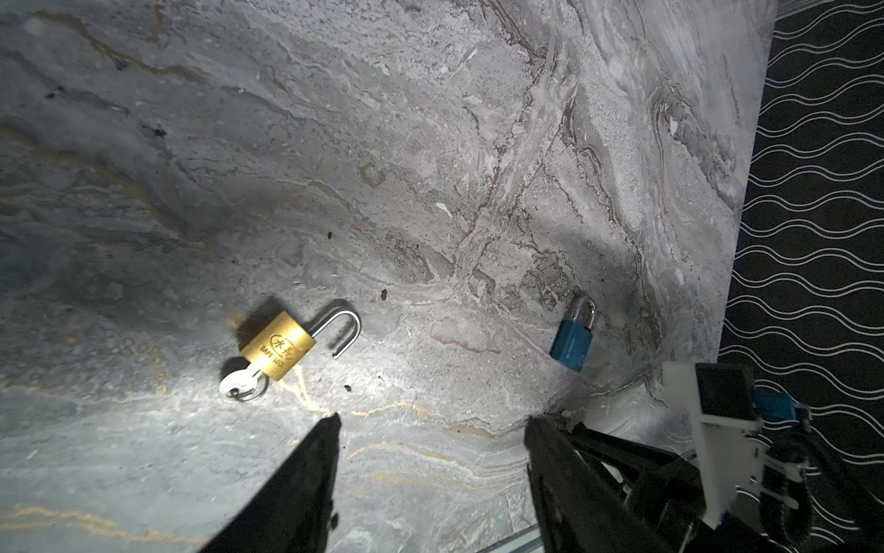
To push the open-shackled brass padlock at (283, 342) aside, should the gripper travel along the right or left part of the frame? left
If the arm drove the camera straight at either of the open-shackled brass padlock at (283, 342) or the blue padlock at (572, 340) at the same speed, which would leave less time to stop before impact? the open-shackled brass padlock
If the image were rotated 180 degrees, which side of the open-shackled brass padlock at (283, 342) would the blue padlock at (572, 340) be on, right or left? left
Suppose a depth sensor's output is colored so far things are bright and near things are dark. Which of the open-shackled brass padlock at (283, 342) or the blue padlock at (572, 340) shows up brighter? the blue padlock
